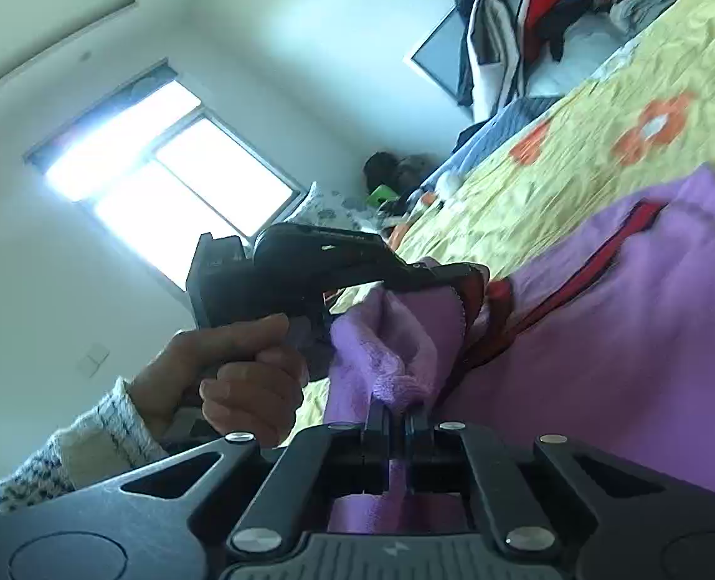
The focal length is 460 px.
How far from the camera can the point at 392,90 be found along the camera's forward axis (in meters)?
2.76

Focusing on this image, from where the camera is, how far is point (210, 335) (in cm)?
27.8

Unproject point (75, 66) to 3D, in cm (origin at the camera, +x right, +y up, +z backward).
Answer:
(-188.5, 145.6, -238.9)

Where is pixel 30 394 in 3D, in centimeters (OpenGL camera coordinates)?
(-163.5, -50.2, -185.2)

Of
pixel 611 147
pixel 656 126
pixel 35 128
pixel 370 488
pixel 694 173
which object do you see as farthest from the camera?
pixel 35 128

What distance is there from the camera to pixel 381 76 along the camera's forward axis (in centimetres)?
272.3

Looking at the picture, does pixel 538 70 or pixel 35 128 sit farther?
pixel 35 128

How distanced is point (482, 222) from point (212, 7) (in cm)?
324.0

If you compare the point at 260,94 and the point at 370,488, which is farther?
the point at 260,94

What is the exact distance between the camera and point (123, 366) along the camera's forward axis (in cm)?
213.1

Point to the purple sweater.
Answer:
(681,325)

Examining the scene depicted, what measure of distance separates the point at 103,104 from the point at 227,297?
2.99m

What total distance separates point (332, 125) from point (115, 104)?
5.064ft

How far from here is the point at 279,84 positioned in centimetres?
312.2

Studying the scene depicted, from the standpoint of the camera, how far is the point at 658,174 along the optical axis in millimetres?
262

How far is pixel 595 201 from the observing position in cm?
32.4

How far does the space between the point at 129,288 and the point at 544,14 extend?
2.37 meters

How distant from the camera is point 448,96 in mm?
2583
